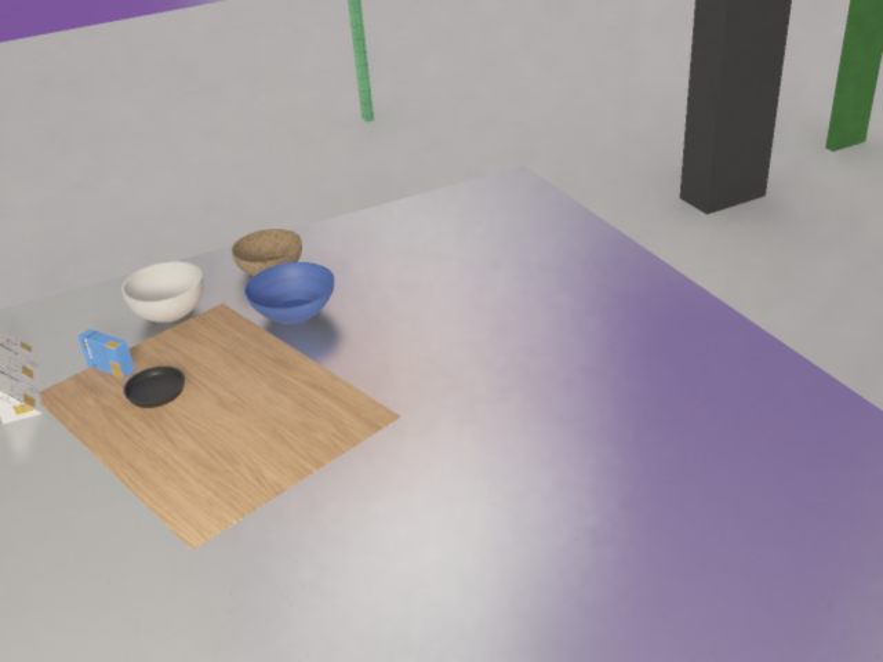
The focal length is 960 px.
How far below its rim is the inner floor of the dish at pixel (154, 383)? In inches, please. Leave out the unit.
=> 0.3
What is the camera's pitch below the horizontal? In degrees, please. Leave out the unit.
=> 34
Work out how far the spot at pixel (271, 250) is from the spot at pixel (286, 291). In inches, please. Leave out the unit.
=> 4.3
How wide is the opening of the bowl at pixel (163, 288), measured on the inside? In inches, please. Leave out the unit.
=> 3.2
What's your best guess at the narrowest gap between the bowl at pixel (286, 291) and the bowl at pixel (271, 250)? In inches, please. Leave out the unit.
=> 0.9
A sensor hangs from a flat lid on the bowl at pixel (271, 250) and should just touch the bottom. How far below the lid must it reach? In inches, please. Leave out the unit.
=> 1.1
